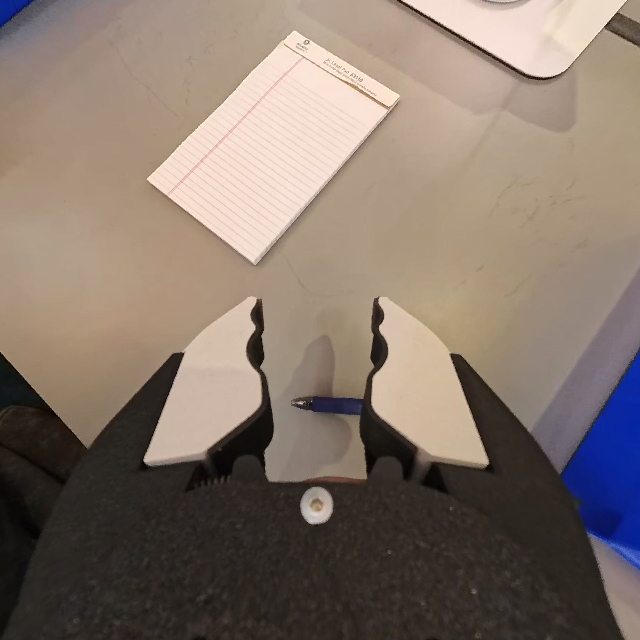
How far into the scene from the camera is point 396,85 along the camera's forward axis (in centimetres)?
25.2

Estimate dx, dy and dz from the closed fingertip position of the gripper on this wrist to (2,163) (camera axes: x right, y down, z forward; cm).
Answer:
(-29.4, -13.6, 10.6)

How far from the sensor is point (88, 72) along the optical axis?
0.870 feet

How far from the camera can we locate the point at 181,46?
0.880 ft

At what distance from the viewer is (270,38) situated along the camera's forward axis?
0.267 m

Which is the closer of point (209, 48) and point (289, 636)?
point (289, 636)

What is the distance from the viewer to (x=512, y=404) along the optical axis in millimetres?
197

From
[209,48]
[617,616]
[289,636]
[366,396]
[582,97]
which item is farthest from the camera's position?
[209,48]

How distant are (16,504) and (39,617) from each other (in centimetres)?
35.5

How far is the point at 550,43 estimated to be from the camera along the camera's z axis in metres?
0.250

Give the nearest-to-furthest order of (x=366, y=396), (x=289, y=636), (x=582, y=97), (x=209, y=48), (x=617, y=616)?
(x=289, y=636) < (x=366, y=396) < (x=617, y=616) < (x=582, y=97) < (x=209, y=48)

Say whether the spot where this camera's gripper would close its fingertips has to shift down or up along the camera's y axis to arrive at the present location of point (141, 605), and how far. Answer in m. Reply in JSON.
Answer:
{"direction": "down", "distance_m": 0.051}

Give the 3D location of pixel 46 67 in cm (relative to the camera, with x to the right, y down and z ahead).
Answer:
(-27.3, -25.2, 26.8)

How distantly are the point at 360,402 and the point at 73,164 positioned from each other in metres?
0.330

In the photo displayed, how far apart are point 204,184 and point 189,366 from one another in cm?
21.2

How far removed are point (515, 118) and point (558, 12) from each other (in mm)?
124

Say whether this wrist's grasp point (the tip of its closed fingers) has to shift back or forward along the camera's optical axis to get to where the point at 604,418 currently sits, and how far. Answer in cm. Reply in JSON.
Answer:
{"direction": "forward", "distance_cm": 4.3}

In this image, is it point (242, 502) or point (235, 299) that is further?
point (235, 299)

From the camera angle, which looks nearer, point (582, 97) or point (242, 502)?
point (242, 502)

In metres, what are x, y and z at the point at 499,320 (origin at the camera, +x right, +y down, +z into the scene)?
(0.139, 0.000, 0.209)

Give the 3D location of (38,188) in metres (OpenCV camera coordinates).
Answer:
(-0.255, -0.119, 0.243)

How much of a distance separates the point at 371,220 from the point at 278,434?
0.188m

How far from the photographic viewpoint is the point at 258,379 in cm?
8.0

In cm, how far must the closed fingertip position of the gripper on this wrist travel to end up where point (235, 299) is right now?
10.2

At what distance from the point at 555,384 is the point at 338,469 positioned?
172mm

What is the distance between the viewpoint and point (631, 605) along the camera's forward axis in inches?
6.76

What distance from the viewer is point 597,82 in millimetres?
245
